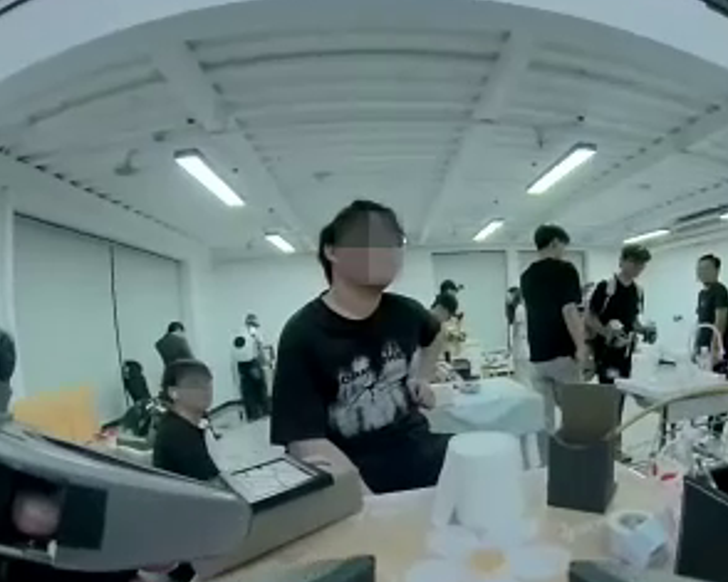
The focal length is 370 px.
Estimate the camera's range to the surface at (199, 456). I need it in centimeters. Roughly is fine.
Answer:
134
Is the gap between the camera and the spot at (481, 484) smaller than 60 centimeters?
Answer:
yep
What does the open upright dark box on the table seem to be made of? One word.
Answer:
Cardboard
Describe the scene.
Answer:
A bright indoor workspace with white walls and long ceiling lights is seen through a wide, curved view. A person in a black printed T-shirt is behind a cluttered table holding a white tapered object and a dark box. Other people, mostly in dark clothes, sit or stand around tables in the background.
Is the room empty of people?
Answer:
No, several people are there.
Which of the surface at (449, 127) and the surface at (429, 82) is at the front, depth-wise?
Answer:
surface at (429, 82)
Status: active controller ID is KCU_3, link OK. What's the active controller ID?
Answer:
The active controller ID is KCU_3.
